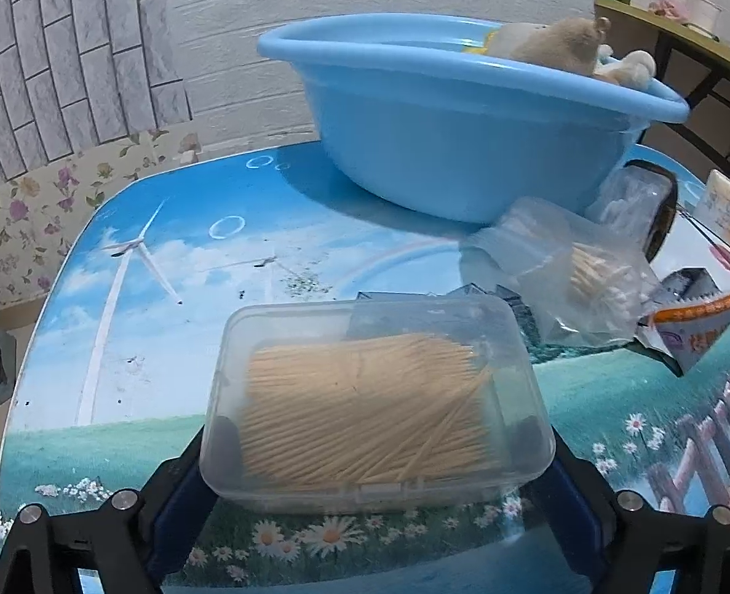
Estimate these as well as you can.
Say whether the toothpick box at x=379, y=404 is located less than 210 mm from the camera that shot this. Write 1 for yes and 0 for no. 1
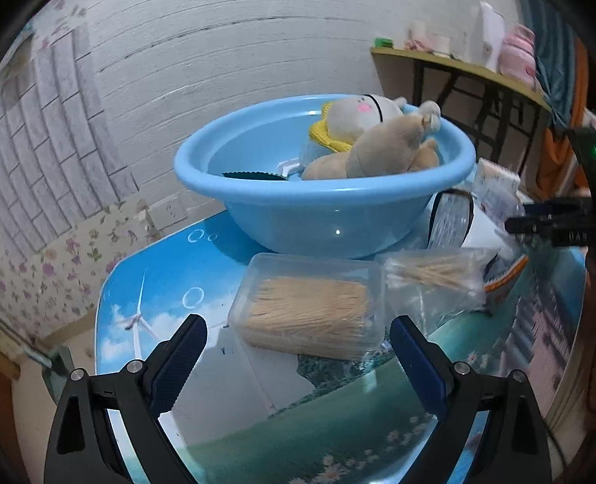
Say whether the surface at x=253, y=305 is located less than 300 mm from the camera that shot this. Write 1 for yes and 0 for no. 1
